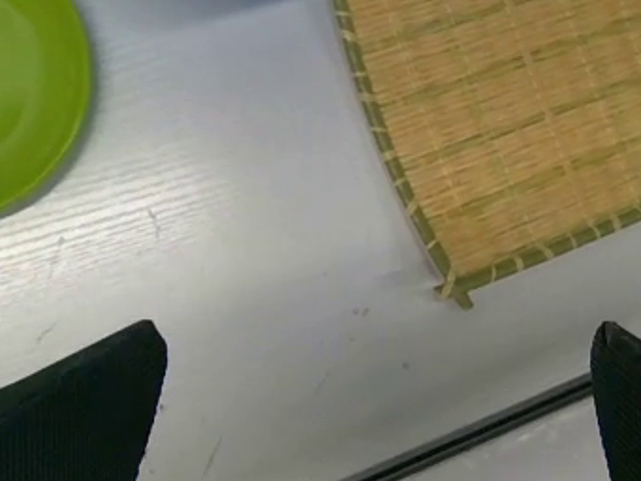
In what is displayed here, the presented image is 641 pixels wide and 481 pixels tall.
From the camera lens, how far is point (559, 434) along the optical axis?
1.378 feet

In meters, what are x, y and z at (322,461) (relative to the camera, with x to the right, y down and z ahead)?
(0.002, 0.121, 0.405)

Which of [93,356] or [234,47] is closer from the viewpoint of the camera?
[93,356]

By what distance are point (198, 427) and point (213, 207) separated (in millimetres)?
116

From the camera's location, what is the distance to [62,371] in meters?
0.117

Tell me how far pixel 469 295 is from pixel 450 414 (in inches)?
2.91

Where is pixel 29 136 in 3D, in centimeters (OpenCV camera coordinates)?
(-14.3, -5.1, 38.1)

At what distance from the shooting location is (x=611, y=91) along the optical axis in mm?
428

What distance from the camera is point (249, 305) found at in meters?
0.400

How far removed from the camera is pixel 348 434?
40.7 centimetres

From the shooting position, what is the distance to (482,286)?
1.301 feet

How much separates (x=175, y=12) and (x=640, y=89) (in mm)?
271

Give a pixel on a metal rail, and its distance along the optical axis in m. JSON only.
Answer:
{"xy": [553, 399], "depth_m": 0.425}

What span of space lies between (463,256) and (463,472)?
123 millimetres

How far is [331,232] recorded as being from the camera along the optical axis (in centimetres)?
40.6

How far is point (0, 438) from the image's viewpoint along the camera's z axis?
0.093 m

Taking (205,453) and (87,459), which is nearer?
(87,459)

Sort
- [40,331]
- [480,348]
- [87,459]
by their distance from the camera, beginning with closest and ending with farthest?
[87,459]
[40,331]
[480,348]
